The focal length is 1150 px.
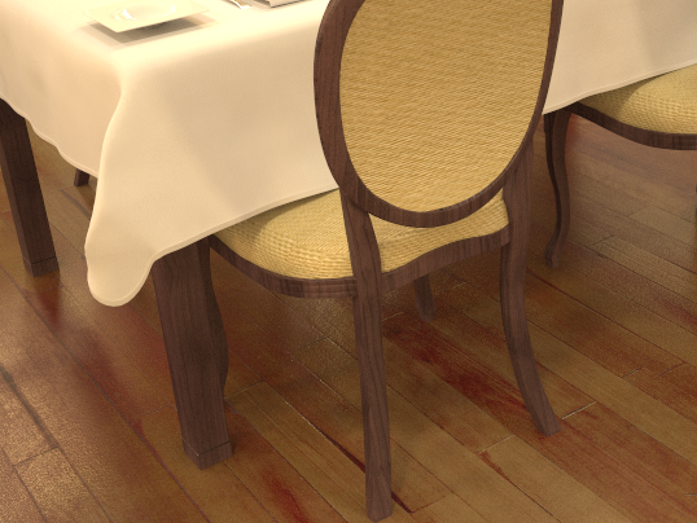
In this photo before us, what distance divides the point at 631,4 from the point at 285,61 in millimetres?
733

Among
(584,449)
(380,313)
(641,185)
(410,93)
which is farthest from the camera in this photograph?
(641,185)

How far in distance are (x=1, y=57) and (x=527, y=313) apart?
1165mm

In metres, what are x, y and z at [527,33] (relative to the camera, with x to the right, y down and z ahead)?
(0.27, -0.34, 1.68)

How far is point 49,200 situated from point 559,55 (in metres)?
1.62

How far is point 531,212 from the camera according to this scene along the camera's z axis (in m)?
2.82

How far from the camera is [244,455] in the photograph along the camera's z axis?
6.79 ft

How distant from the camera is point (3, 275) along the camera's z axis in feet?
9.10

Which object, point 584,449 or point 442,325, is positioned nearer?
point 584,449

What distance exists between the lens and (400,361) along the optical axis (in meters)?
2.29

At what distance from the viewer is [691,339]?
2.26 m

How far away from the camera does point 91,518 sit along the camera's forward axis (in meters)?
1.96

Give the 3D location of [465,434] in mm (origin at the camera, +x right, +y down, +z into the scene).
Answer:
(211, 310, 2062)

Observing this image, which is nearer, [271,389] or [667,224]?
[271,389]

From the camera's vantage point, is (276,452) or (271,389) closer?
(276,452)

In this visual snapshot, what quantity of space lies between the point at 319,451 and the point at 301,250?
462 mm

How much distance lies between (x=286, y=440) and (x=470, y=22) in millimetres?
870

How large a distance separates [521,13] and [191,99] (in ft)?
1.65

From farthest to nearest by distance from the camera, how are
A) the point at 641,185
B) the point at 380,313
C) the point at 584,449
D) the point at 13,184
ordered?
the point at 641,185
the point at 13,184
the point at 584,449
the point at 380,313

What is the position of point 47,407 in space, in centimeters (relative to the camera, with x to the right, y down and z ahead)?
(-58, 28, 226)

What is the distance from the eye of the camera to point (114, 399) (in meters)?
2.26

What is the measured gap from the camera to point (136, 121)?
1664 mm

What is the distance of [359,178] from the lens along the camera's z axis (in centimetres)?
163
